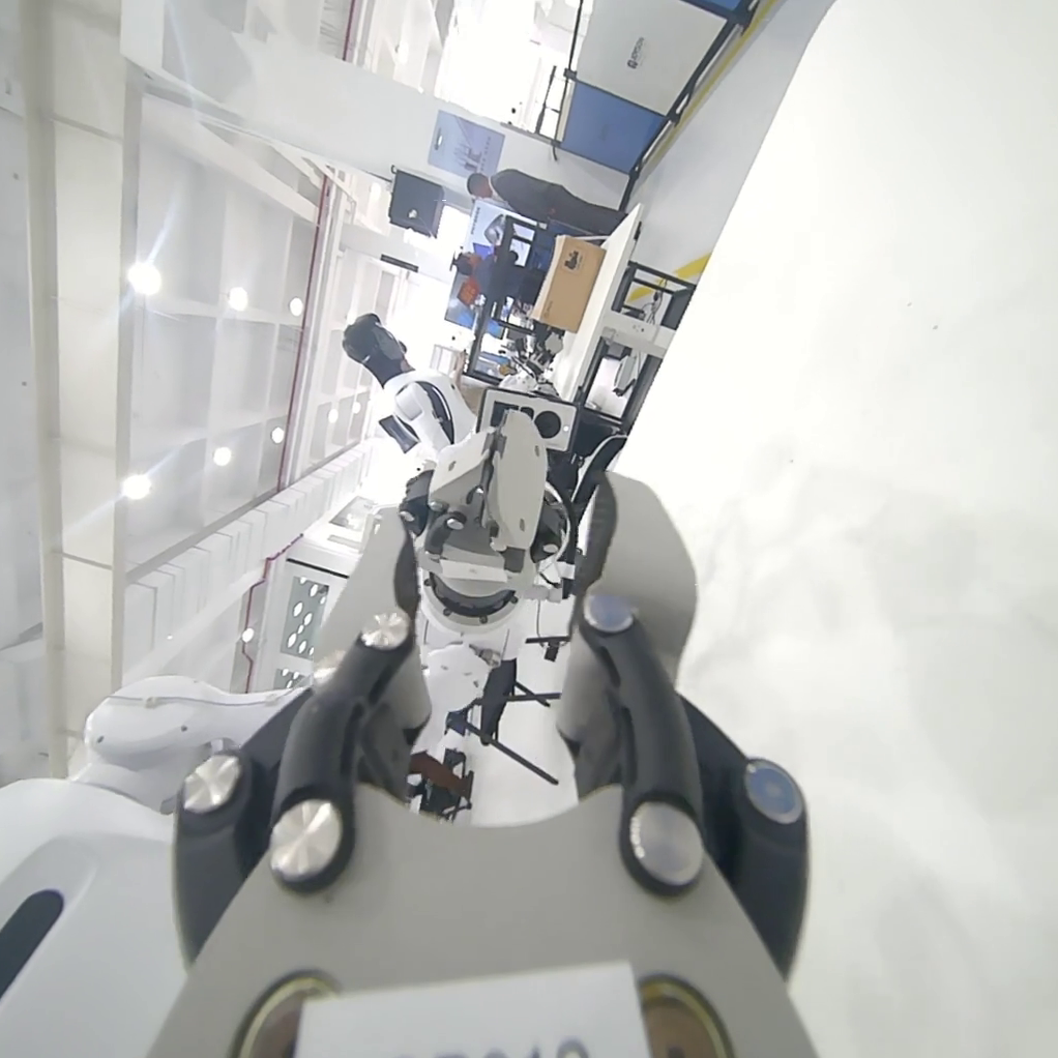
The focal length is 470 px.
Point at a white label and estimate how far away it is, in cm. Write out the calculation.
Location: (566, 1030)
Endpoints: (299, 1027), (642, 1027)
Size in the image = 642 - 299 = 343 px
Physical size ≈ 3.3 cm
Distance = focal length × physical size / size in the image = 470 × 3.3 / 343 = 4.5 cm
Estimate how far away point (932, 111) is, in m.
0.250
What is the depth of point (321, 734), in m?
0.070
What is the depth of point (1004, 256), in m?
0.189
